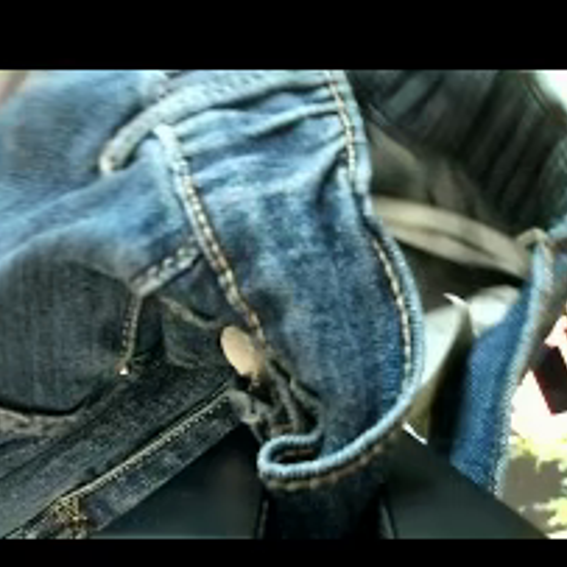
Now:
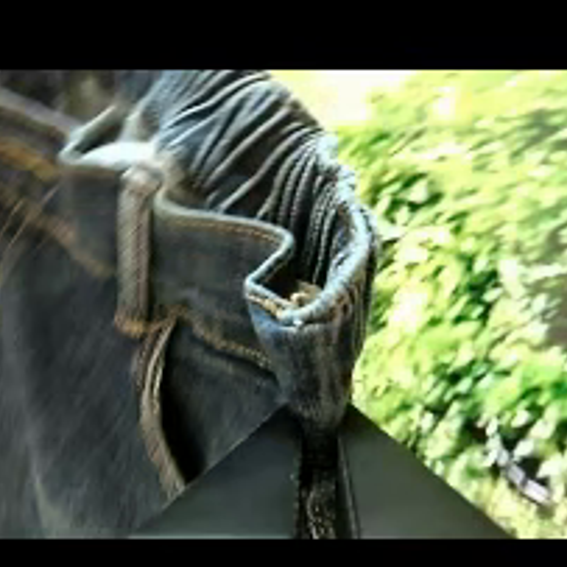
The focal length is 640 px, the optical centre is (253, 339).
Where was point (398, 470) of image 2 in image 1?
on the gripper
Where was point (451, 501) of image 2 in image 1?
on the gripper
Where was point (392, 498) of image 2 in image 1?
on the gripper
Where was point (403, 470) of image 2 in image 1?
on the gripper
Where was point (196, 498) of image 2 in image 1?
on the gripper
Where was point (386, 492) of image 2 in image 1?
on the gripper
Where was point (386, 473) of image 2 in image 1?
on the gripper
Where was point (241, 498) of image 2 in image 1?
on the gripper
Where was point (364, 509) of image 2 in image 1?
on the gripper
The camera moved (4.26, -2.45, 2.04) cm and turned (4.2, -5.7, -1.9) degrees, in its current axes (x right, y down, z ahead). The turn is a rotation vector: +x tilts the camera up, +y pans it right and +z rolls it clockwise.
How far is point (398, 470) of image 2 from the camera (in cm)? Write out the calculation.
Match in image 1: it moves with the camera, so can't triangulate
Depth ≈ 11.9 cm
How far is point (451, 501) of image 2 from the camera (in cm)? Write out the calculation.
Match in image 1: it moves with the camera, so can't triangulate
Depth ≈ 10.8 cm
